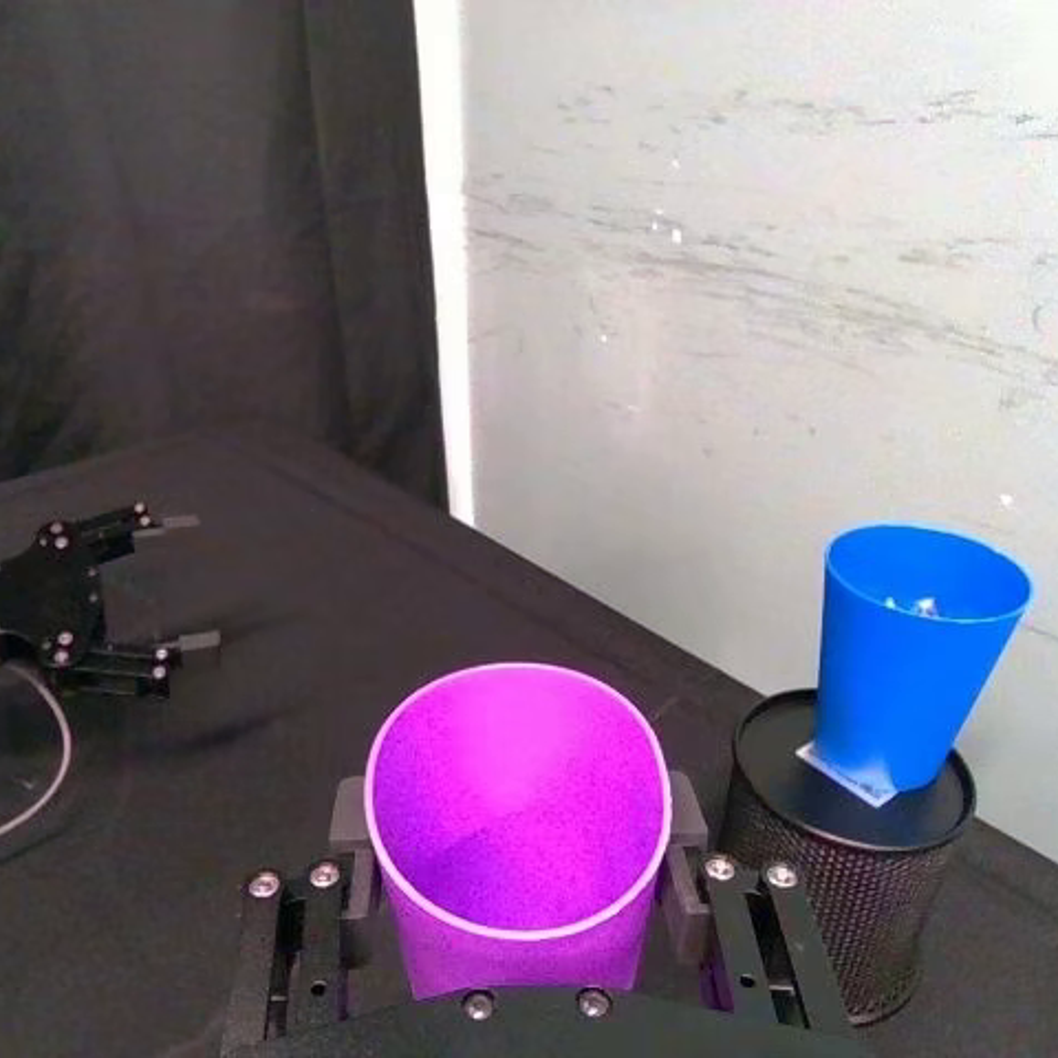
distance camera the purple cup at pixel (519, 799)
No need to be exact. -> Maybe 17 centimeters.
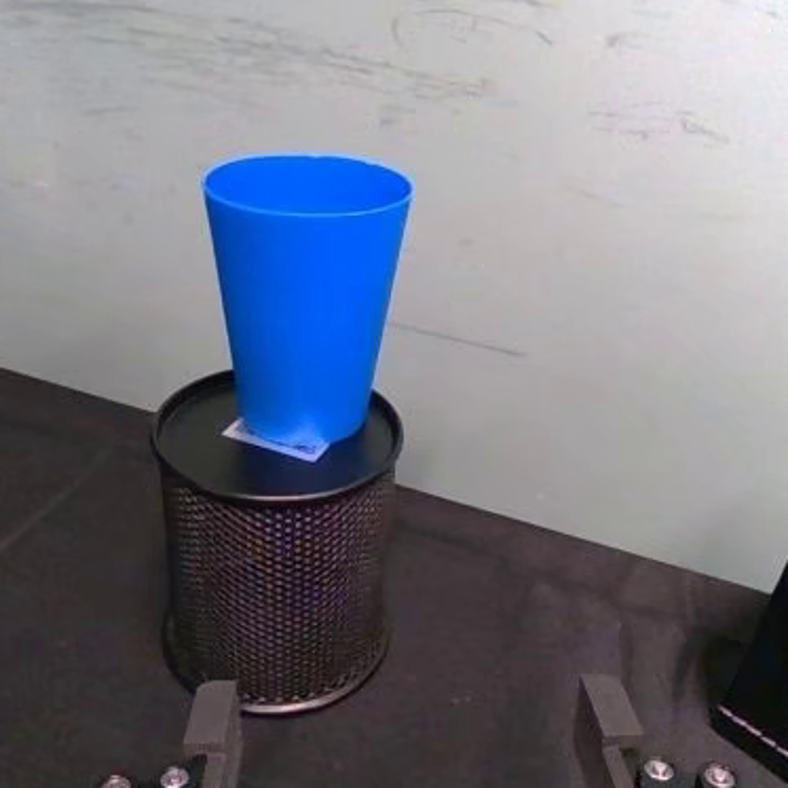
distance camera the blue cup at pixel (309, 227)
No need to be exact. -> Maybe 22 centimeters.
